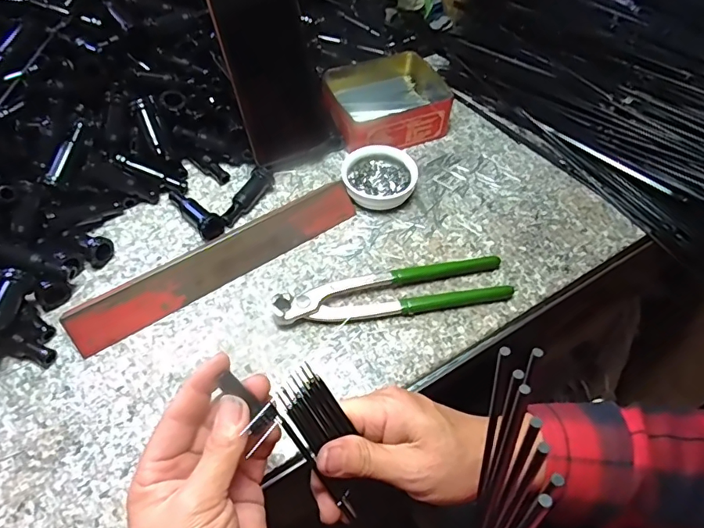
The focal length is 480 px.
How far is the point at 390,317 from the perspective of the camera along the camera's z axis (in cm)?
40.1

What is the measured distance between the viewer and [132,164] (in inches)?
18.11

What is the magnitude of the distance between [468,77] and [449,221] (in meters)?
0.224

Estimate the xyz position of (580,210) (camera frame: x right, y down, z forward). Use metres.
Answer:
(0.227, -0.053, 0.481)

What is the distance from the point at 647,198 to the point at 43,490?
562mm

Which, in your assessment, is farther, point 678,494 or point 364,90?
point 364,90

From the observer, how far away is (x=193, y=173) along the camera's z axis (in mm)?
497

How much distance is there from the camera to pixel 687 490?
29.7 centimetres

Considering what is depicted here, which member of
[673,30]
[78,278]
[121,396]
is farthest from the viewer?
[673,30]

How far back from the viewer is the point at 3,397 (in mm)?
355

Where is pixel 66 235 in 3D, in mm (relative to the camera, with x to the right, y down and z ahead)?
(-253, -25, 429)

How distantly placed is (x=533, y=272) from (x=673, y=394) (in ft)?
2.238

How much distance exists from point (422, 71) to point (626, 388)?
754 mm

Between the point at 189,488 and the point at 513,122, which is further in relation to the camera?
the point at 513,122

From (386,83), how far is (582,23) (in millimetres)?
225

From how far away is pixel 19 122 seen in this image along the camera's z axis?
0.427 metres

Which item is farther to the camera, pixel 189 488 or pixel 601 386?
pixel 601 386

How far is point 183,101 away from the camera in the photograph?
462 mm

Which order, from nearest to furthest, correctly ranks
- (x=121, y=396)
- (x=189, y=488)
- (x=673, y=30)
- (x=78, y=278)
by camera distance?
1. (x=189, y=488)
2. (x=121, y=396)
3. (x=78, y=278)
4. (x=673, y=30)

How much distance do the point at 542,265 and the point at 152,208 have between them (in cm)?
37.0

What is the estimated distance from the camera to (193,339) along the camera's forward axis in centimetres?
38.6

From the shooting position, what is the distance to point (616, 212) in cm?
48.0

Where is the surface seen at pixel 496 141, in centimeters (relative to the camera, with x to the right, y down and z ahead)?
(16.1, -13.7, 54.2)
